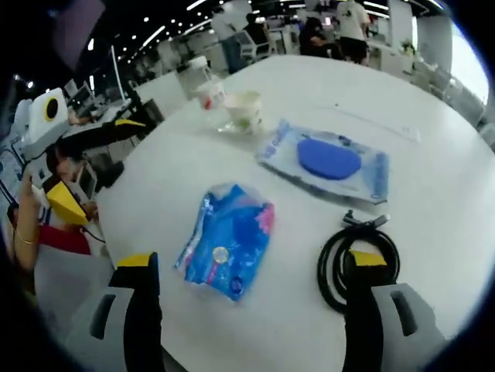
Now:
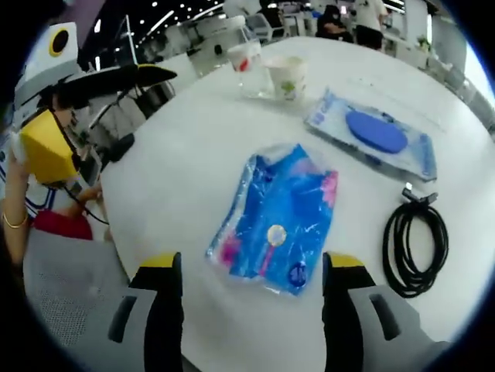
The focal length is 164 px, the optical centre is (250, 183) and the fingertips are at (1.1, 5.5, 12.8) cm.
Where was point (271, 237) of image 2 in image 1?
[215, 255]
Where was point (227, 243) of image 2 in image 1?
[189, 258]
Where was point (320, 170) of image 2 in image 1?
[258, 203]
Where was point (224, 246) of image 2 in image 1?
[187, 261]
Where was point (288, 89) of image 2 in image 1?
[245, 125]
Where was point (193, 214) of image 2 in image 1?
[167, 235]
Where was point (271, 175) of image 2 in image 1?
[219, 208]
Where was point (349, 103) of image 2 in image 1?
[303, 131]
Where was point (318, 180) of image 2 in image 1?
[256, 211]
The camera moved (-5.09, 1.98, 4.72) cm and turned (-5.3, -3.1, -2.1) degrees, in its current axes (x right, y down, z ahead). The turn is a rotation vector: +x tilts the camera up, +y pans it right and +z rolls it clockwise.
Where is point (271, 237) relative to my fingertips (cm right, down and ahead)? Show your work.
Same point in image 1: (215, 255)
Lens distortion: too large to triangulate
Depth by eye ≈ 13.5 cm
Right of the camera ≈ 1.8 cm
Down from the camera ≈ 4.6 cm
Offset = (right, down, depth) − fingertips = (1.8, 4.6, 13.5) − (1.1, 5.5, 12.8) = (0.7, -0.9, 0.7) cm
Is that point where the fingertips would close? maybe
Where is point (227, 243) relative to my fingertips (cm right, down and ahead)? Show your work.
Same point in image 1: (189, 258)
Lens distortion: too large to triangulate
Depth by eye ≈ 15.5 cm
Right of the camera ≈ -2.3 cm
Down from the camera ≈ 6.0 cm
Offset = (right, down, depth) − fingertips = (-2.3, 6.0, 15.5) − (1.1, 5.5, 12.8) = (-3.4, 0.5, 2.7) cm
Is that point where the fingertips would close? no
